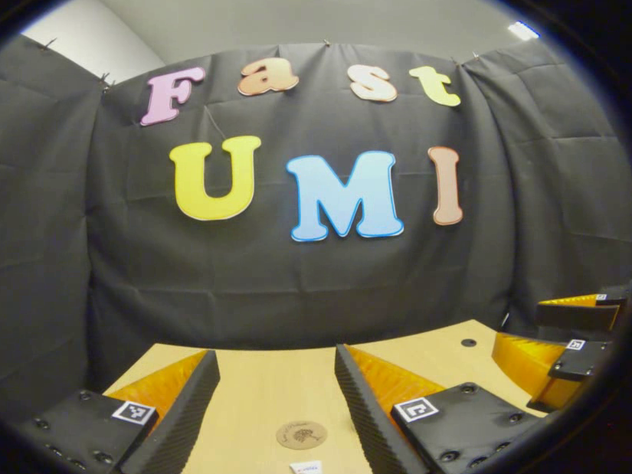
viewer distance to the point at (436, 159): 84.2 centimeters
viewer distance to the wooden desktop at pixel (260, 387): 46.9 centimeters
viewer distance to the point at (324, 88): 81.3 centimeters
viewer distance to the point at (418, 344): 64.3 centimeters
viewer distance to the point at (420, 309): 83.3 centimeters
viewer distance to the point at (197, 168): 73.4 centimeters
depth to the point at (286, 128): 79.5 centimeters
